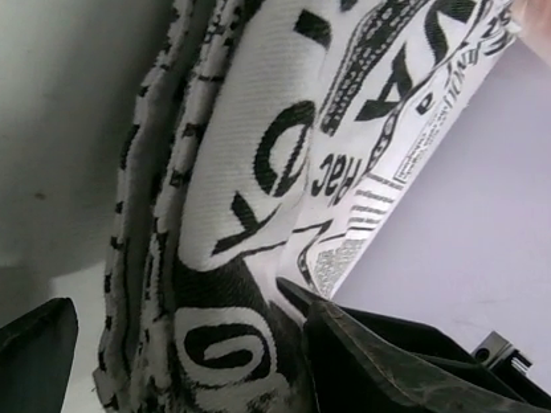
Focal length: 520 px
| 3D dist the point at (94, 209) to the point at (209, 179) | 5 cm |
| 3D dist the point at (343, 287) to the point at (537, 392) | 73 cm |
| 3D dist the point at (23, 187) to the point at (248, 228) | 5 cm |
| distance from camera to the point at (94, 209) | 14 cm |
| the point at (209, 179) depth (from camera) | 10 cm |
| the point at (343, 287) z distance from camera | 91 cm |
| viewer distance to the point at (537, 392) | 19 cm |
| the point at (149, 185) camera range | 12 cm |
